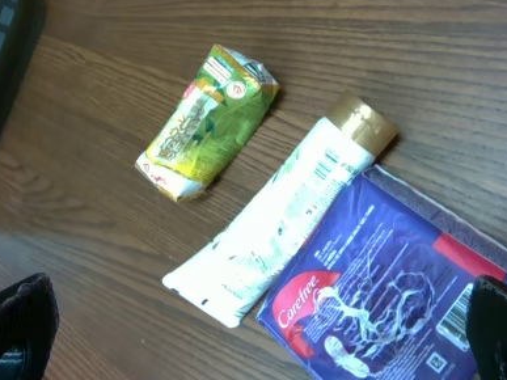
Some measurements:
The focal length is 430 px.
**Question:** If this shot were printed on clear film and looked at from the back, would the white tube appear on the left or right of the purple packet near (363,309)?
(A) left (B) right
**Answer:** B

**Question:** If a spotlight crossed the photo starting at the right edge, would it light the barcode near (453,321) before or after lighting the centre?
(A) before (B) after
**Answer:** A

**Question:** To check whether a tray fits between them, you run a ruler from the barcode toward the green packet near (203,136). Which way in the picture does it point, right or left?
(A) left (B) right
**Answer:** A

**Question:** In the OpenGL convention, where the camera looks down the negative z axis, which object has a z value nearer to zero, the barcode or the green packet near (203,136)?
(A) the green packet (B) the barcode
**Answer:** B

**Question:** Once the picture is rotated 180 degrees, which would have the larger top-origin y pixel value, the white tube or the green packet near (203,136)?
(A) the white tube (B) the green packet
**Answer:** B

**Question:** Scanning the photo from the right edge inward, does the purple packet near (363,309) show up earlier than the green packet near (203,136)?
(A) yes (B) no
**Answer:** A

